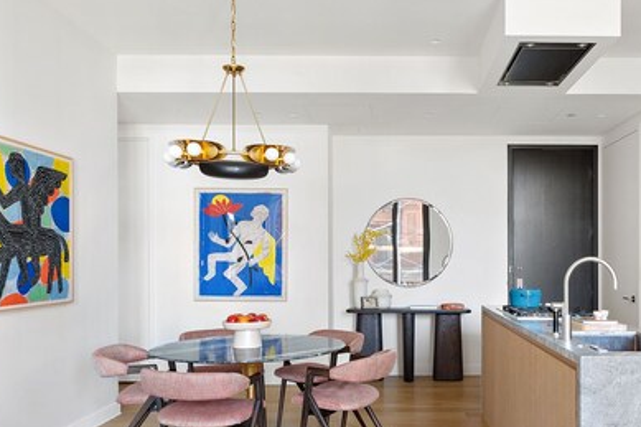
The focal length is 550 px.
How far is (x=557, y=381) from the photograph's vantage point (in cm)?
224

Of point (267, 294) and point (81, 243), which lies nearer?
point (81, 243)

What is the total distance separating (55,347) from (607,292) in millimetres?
5194

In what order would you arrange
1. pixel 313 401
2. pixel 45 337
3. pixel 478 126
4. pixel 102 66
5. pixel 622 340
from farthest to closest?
pixel 478 126 → pixel 102 66 → pixel 45 337 → pixel 313 401 → pixel 622 340

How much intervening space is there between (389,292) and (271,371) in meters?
1.55

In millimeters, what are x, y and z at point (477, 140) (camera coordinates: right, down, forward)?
(1784, -817, 6187)

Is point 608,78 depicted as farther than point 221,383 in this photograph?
Yes

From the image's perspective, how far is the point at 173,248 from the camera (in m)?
5.97

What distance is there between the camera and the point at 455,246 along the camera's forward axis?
6.12m

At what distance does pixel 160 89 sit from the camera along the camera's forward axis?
4.90 m

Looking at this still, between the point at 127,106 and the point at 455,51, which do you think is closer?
the point at 455,51

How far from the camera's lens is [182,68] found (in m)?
4.89

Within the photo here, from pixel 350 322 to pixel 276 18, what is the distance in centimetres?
339

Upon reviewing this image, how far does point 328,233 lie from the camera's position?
584 cm

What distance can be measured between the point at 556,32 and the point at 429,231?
310 cm

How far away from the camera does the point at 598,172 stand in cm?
594

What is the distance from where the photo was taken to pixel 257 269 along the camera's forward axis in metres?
5.80

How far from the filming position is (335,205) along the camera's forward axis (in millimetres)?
6335

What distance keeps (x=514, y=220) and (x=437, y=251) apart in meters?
0.95

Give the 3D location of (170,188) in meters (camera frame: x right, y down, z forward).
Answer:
(-1.50, -0.23, 5.99)

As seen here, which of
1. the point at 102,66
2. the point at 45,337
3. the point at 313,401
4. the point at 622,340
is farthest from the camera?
the point at 102,66

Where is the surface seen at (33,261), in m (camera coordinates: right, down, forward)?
(-1.79, 0.32, 3.80)

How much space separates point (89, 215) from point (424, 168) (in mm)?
3434
